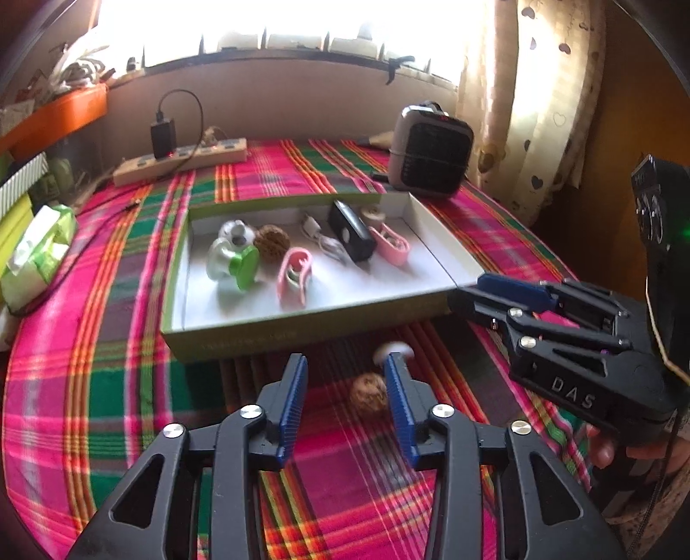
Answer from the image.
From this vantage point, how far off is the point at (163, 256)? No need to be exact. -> 210 mm
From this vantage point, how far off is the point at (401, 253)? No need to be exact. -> 233 mm
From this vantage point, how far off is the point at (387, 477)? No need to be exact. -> 120 mm
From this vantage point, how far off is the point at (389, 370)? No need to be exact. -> 107 mm
